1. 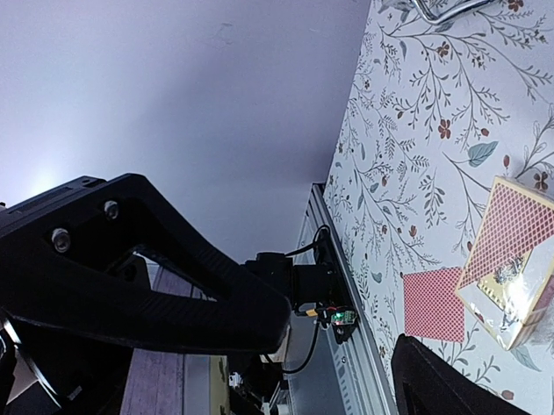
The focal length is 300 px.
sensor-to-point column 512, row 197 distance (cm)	14.0
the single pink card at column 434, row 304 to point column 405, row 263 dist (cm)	6.1
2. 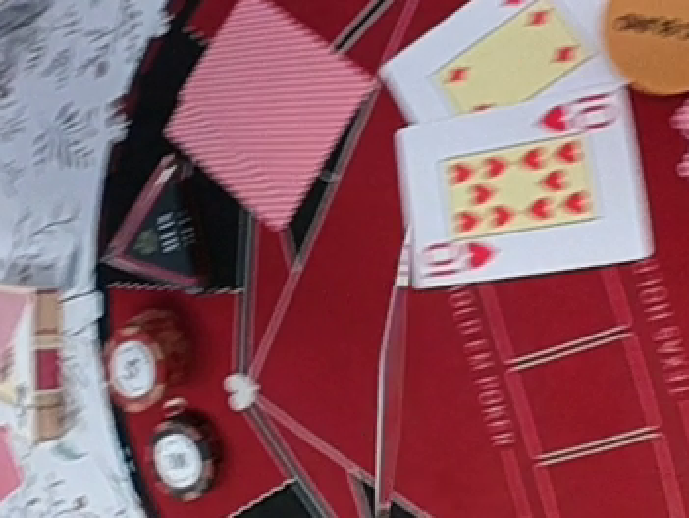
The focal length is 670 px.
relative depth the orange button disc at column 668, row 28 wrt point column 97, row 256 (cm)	-14.4
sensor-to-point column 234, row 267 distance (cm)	29.9
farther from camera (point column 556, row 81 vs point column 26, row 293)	point column 26, row 293
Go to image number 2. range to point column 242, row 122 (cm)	29.8
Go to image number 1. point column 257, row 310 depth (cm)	6.7
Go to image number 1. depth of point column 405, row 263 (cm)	28.6
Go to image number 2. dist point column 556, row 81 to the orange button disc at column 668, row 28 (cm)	4.6
